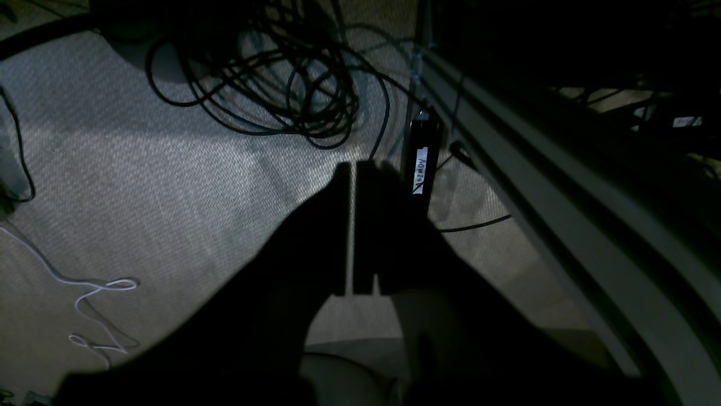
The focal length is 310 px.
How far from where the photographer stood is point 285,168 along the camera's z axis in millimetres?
585

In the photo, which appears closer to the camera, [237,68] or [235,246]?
[237,68]

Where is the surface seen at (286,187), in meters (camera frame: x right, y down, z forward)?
(-0.157, -0.037, 0.606)

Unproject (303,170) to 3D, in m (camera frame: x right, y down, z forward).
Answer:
(-0.121, -0.070, 0.589)

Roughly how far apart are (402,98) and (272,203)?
32.4 cm

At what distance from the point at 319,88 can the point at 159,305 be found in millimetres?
681

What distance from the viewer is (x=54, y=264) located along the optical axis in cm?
69.8

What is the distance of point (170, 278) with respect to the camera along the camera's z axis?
2.371 ft

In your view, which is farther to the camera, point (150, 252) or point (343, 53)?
point (150, 252)

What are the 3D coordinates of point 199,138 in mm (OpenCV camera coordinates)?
(-303, -122, 552)

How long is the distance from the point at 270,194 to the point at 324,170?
12.4 cm

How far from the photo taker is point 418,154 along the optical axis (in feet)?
1.82

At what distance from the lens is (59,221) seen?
2.087 ft

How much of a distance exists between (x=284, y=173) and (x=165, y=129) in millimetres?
218

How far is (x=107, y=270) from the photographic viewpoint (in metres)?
0.71

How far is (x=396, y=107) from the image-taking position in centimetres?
53.8

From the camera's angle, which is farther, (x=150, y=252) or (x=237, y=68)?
(x=150, y=252)

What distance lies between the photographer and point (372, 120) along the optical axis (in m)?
0.55

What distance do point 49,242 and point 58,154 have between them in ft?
0.79

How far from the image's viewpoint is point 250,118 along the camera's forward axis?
1.768 feet

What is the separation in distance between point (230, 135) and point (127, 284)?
493mm
